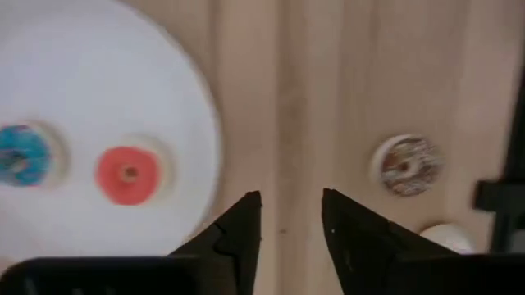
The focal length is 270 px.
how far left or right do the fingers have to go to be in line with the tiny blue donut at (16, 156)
Centering the tool tip on the tiny blue donut at (16, 156) calls for a sideways translation of 184 mm left.

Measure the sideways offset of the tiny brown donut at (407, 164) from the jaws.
Measured left/right from the fingertips, the tiny brown donut at (407, 164) sits 97 mm right.

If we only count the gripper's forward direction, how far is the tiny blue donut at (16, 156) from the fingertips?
Along where the gripper points, the separation between its tips and the tiny blue donut at (16, 156) is 75 mm.

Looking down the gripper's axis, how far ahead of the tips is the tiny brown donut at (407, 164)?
For the fingertips to be even with the tiny brown donut at (407, 164), the arm must advance 87 mm.

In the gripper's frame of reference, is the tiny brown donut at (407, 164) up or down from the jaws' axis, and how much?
For the arm to point straight at the tiny brown donut at (407, 164), its up/down shift in the gripper's own frame is 23 mm down.

